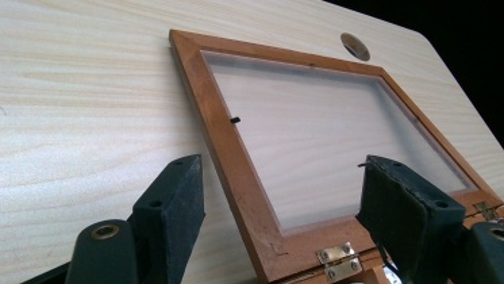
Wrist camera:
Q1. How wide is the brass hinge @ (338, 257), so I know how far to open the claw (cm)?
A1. 1.5 centimetres, roughly.

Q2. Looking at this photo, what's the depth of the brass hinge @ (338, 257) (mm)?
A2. The depth is 149 millimetres.

